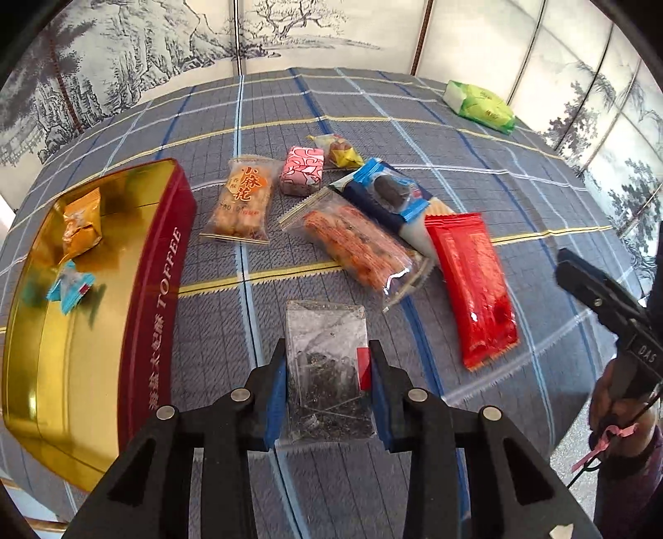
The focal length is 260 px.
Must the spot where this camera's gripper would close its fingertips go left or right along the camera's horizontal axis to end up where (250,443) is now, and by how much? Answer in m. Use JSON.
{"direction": "left", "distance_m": 0.023}

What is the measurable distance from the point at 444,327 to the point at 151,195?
234 mm

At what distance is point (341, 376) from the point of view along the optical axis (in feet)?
0.330

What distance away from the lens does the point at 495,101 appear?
331 mm

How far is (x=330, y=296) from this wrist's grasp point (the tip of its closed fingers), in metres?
0.046

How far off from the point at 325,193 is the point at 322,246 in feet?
0.143

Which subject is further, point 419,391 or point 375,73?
point 375,73

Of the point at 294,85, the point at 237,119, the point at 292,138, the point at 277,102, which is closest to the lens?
the point at 292,138

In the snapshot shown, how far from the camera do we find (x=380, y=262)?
0.522 feet

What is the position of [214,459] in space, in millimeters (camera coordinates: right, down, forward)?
(-29, 45, 48)

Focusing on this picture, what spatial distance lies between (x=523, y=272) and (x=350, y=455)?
0.720 ft

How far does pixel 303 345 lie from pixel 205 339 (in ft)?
0.263

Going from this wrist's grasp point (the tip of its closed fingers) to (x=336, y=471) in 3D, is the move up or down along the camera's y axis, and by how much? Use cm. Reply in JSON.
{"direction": "down", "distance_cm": 7.3}

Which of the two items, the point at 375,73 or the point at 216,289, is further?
the point at 375,73

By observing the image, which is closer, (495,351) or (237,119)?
(495,351)

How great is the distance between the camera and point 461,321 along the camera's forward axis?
156 mm

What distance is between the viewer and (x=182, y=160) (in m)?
0.229

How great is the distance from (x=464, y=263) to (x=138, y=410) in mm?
217

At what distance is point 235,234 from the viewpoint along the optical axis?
173mm

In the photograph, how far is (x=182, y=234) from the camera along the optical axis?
6.58 inches

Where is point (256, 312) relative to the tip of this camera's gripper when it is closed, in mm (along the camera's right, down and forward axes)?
(-47, -15, 28)

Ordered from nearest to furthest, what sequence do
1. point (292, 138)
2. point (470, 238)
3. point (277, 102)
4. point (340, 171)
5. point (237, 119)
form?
point (470, 238), point (340, 171), point (292, 138), point (237, 119), point (277, 102)

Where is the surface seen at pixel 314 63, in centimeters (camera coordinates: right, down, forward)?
(-4.0, -57.7, 48.9)

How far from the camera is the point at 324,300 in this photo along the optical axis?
0.166m

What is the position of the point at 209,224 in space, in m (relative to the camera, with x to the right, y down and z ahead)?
(-0.088, -0.042, 0.167)

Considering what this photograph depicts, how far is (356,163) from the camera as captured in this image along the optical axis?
21.7 centimetres

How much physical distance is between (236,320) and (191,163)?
0.628 ft
